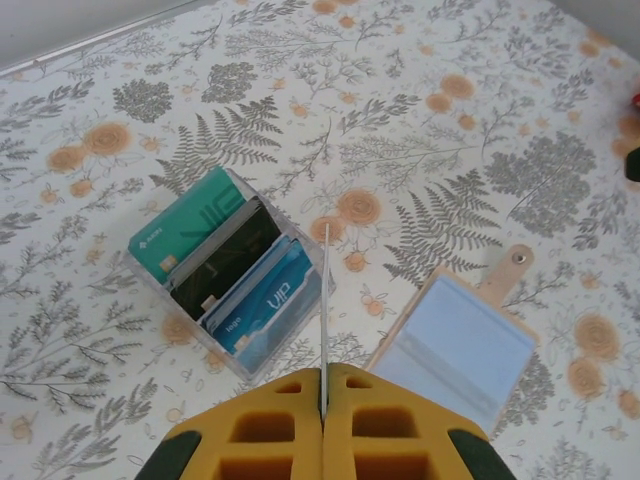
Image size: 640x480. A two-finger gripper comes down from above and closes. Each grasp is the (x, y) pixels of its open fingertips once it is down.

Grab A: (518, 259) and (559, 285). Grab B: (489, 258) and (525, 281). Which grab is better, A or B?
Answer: B

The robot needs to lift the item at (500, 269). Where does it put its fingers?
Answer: [[485, 256], [529, 285]]

